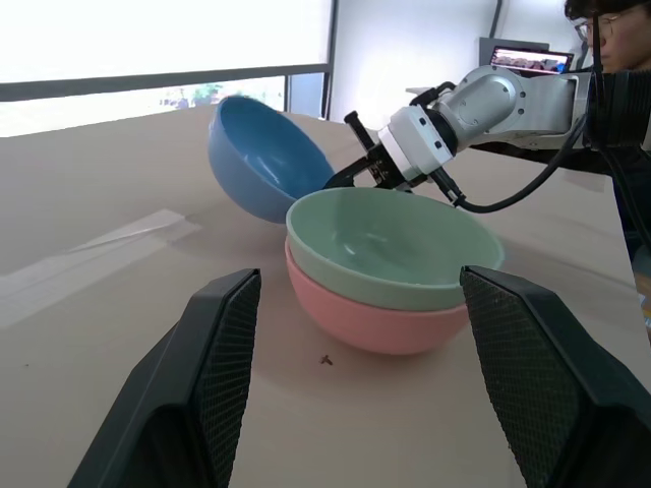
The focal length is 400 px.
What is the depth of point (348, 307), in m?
0.214
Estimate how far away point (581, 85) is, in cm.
32.0
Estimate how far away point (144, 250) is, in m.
0.347
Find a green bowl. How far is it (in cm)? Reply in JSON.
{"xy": [382, 248], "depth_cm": 32.4}
